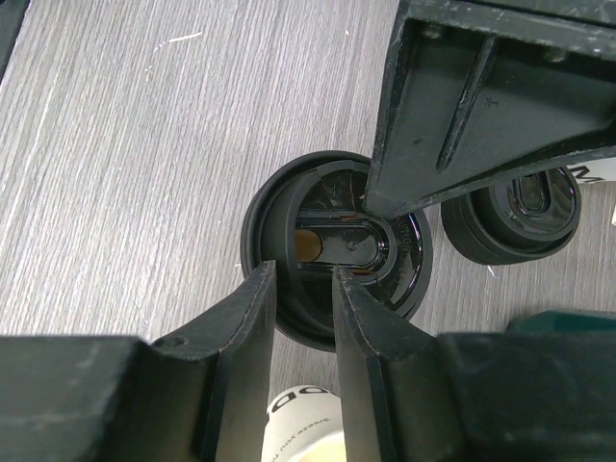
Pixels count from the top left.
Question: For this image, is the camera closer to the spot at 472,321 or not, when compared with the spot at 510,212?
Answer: no

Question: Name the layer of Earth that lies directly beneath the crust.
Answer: The mantle

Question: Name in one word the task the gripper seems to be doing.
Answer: Grasping

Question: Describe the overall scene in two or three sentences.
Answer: A dark two-fingered gripper reaches in from the bottom of the view over a grey, wood-grained surface. Its fingertips are by a round black object with an oblong recess, and a similar round object sits to the right. A black ribbed plastic piece juts in at the upper right, and a white item with dark lettering is partly visible at the bottom.

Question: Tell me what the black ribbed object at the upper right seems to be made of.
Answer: Hard black plastic

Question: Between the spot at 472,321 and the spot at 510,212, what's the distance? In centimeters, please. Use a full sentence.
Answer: From the spot at 472,321 to the spot at 510,212 it is 9.7 centimetres.

